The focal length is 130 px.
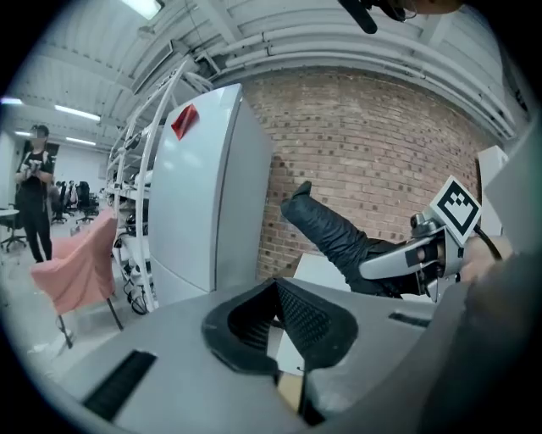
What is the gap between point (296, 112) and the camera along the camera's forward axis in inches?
35.28

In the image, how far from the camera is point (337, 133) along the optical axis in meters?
0.811

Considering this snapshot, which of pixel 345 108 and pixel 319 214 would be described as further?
pixel 345 108

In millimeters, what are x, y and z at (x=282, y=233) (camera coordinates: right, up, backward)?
(79, -136, -976)

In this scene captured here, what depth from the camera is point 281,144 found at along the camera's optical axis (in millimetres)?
952

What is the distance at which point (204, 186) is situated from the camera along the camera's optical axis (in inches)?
16.70

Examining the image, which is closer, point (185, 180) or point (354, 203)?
point (185, 180)

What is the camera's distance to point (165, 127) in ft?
1.644

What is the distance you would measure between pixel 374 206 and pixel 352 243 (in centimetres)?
85.1

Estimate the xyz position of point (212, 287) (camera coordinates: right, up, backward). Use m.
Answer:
(-0.243, -0.296, -0.460)

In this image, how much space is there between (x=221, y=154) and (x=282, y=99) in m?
1.030

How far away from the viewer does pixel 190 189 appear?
446 millimetres

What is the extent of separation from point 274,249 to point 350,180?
76.4 centimetres

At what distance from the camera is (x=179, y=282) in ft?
1.640

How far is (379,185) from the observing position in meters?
0.739

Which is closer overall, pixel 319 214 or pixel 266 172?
pixel 319 214

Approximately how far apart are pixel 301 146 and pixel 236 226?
77.0 centimetres

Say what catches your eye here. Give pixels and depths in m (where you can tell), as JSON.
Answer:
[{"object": "umbrella", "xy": [339, 242], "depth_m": 0.178}, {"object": "person", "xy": [35, 194]}]
